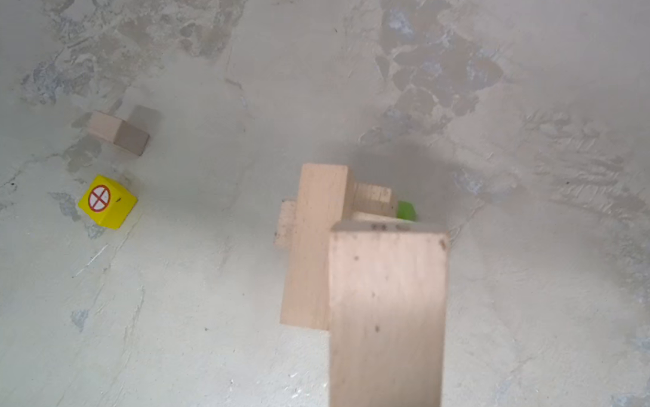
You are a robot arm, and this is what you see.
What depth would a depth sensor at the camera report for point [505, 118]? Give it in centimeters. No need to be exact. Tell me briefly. I'd estimate 28 cm.
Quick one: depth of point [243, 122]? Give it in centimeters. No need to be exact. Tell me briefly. Its depth is about 35 cm.
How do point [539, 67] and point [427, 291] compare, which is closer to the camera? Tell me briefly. Point [427, 291], I think.
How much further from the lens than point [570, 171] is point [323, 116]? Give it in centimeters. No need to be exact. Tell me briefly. Roughly 7 cm.
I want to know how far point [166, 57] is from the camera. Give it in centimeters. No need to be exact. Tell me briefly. Looks like 39 cm.
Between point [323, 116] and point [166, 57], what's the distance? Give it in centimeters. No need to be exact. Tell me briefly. That's roughly 16 cm.
